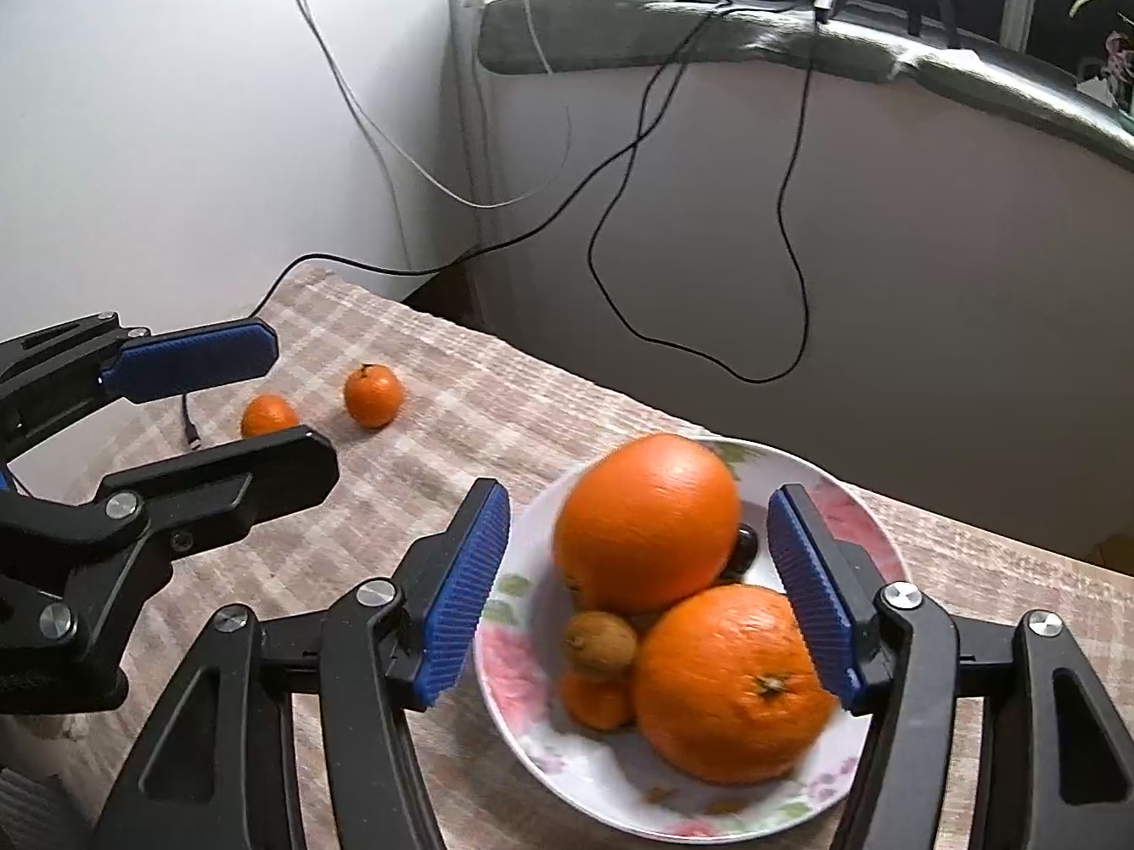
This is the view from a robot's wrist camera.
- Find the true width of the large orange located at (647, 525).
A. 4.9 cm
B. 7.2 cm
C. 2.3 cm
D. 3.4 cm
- B
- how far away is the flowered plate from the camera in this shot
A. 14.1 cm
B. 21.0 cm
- A
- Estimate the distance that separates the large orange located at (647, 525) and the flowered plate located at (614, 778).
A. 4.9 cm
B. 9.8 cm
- B
